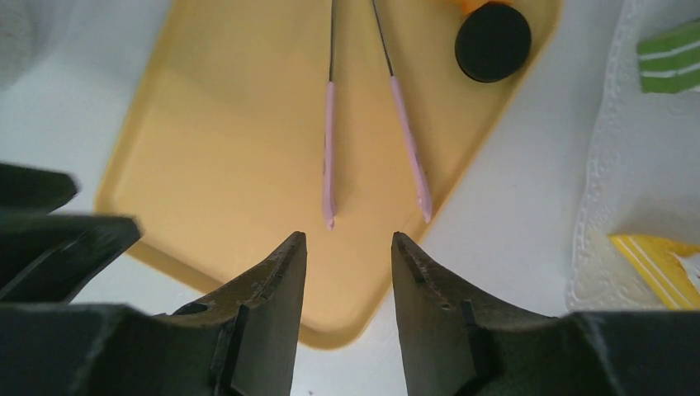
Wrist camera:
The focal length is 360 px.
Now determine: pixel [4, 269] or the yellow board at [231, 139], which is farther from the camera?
the yellow board at [231, 139]
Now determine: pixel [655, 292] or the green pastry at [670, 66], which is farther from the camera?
pixel [655, 292]
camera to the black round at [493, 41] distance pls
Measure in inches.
8.8 inches
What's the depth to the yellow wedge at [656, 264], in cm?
23.8 centimeters
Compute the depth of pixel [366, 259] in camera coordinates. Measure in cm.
27.2 centimeters
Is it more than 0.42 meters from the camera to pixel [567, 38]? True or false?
false
